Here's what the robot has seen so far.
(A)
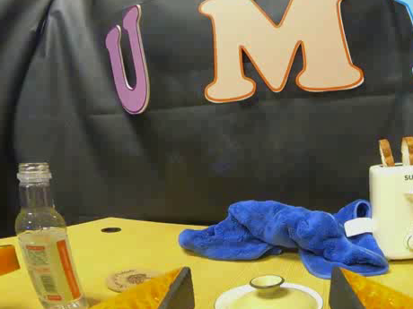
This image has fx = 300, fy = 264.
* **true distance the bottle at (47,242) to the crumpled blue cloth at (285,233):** 14.7 inches.
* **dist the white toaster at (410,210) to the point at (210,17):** 27.2 inches.
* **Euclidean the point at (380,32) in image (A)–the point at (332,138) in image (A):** 12.9 inches.
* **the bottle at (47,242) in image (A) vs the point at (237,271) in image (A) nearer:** The bottle at (47,242) in image (A).
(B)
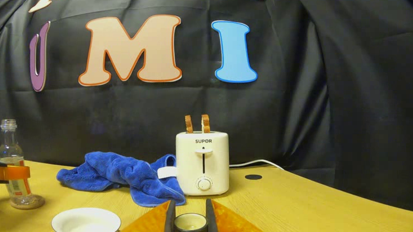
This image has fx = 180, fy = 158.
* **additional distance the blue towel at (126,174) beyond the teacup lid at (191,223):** 10.9 inches.
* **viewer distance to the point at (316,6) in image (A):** 23.4 inches.
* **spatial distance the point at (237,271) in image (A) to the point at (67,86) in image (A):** 32.4 inches.
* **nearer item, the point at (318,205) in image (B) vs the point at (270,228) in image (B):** The point at (270,228) in image (B).
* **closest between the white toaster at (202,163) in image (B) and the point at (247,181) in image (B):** The white toaster at (202,163) in image (B).
